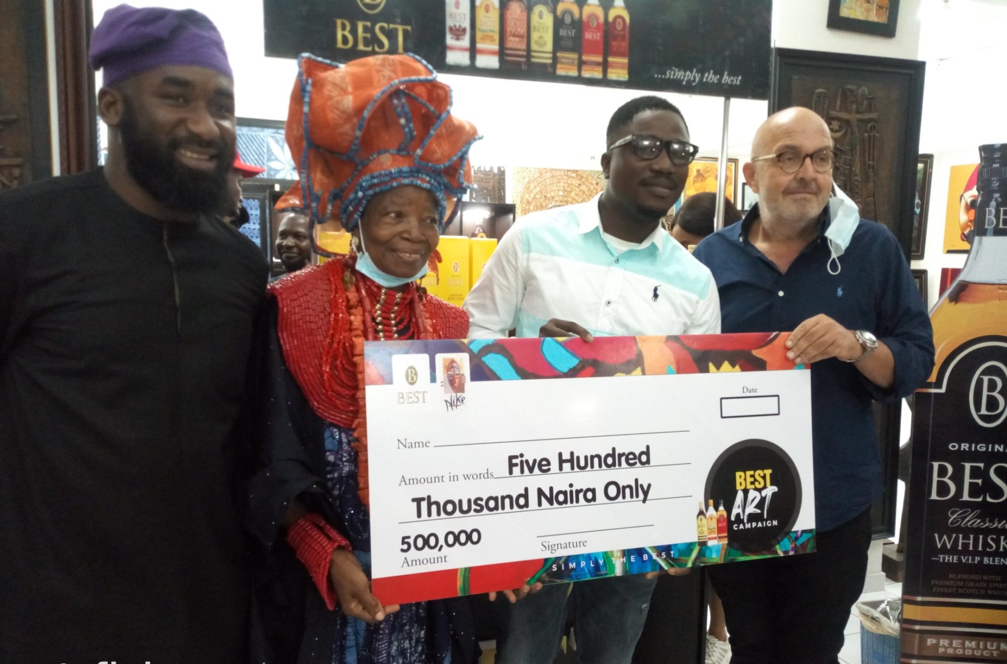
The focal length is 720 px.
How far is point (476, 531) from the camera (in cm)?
93.6
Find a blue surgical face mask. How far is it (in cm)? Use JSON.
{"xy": [841, 226], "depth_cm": 122.9}
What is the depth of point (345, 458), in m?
0.939
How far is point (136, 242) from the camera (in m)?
0.906
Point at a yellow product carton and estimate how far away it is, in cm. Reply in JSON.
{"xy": [449, 271], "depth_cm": 230.9}
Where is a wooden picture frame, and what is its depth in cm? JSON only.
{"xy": [866, 173], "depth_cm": 178.4}
